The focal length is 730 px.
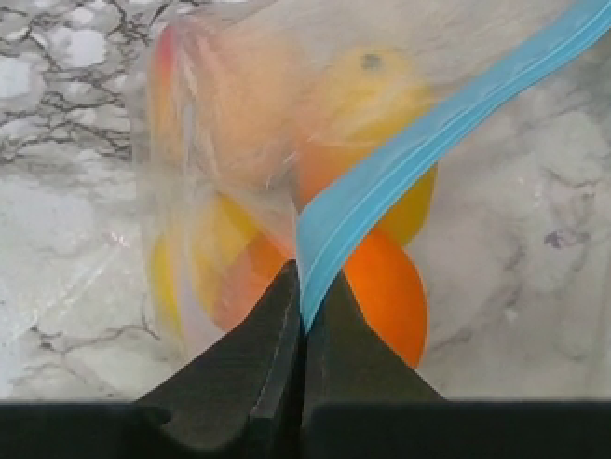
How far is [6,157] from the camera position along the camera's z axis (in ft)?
1.238

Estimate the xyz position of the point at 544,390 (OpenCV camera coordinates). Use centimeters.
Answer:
(12.2, 8.2, 37.1)

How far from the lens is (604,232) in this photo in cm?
38.2

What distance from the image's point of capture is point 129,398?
36.5 centimetres

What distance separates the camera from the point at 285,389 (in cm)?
8.6

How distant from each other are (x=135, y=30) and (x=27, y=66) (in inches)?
2.30

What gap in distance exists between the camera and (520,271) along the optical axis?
378mm

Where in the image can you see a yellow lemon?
(369, 92)

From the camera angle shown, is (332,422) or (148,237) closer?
(332,422)

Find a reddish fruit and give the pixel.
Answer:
(220, 92)

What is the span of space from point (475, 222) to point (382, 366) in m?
0.301

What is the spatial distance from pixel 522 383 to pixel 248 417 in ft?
1.061

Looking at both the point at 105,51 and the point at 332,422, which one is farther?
the point at 105,51

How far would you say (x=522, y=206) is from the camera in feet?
1.256

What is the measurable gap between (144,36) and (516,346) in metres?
0.254

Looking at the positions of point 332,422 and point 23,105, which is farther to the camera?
point 23,105

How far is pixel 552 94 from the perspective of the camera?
1.283ft

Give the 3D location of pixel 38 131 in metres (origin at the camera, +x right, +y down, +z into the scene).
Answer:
(-0.137, -0.051, 0.380)

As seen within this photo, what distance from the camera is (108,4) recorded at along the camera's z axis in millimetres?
389
